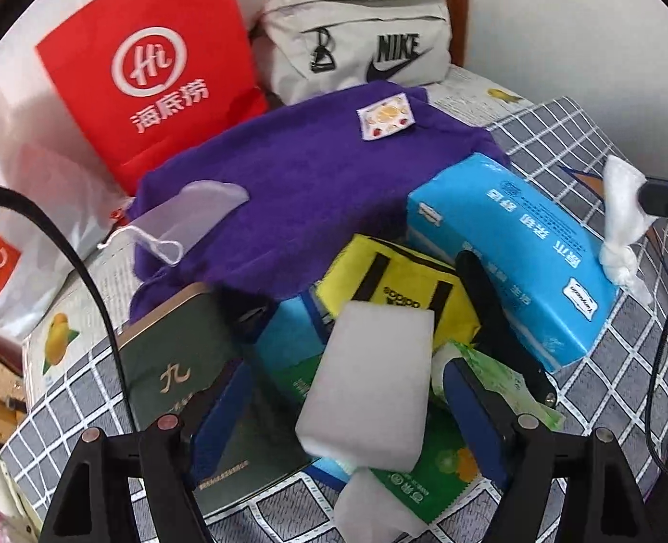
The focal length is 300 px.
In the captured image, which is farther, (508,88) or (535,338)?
(508,88)

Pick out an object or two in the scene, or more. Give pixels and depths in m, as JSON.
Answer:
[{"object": "dark green tin", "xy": [184, 373], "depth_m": 0.133}, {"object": "white sponge block", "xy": [371, 382], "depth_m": 0.118}]

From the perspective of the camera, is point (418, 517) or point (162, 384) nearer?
point (418, 517)

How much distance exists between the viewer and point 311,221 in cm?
24.9

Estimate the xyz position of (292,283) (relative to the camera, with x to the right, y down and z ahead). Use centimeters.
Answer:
(-3.0, 0.8, 20.9)

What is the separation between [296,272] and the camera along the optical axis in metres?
0.205

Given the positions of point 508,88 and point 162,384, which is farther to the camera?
point 508,88

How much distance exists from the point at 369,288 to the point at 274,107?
0.331m

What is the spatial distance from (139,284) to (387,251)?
0.237 meters

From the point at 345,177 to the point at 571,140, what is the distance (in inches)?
13.54

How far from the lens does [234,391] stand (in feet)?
0.303

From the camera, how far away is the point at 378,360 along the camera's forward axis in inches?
4.97

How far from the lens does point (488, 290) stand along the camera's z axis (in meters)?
0.157

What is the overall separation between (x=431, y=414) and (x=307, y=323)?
0.359ft

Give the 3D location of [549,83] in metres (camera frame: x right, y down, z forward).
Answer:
(0.452, -0.412, 0.408)

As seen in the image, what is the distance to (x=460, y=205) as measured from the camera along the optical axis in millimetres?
177

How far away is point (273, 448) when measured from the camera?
113 mm

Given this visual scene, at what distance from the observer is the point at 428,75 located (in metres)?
0.384
